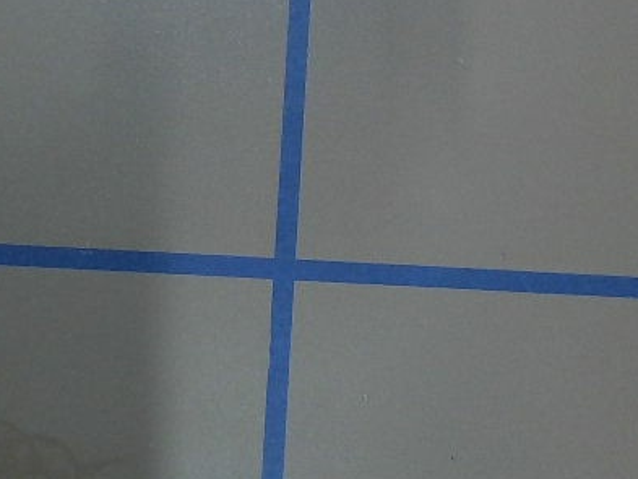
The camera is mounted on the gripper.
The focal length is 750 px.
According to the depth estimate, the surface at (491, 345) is 36 centimetres from the camera.
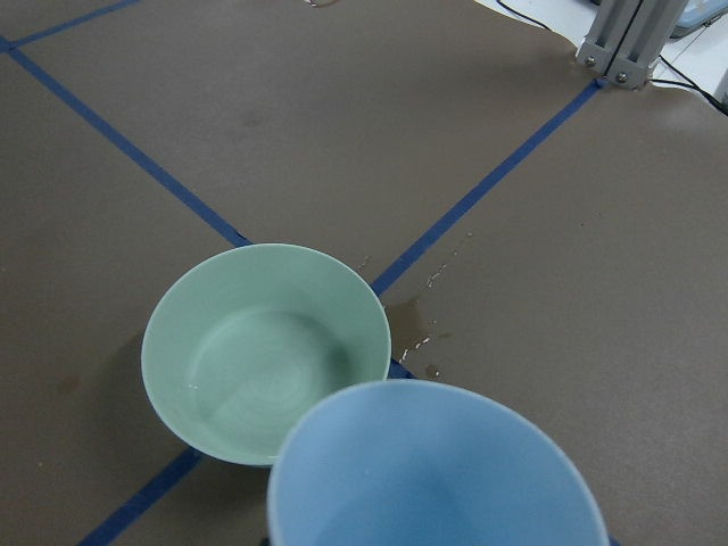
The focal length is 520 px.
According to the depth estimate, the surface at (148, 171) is 39 centimetres from the camera.
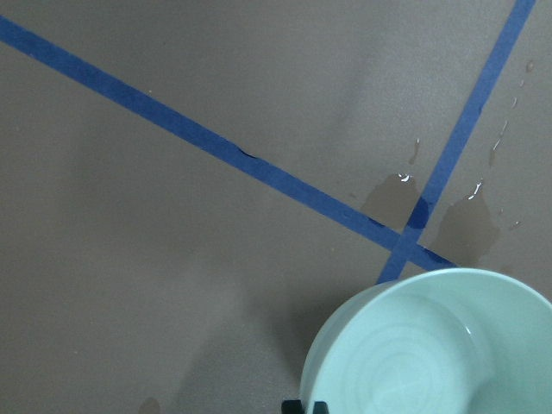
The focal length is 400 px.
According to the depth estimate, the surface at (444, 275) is 18 centimetres from the camera.
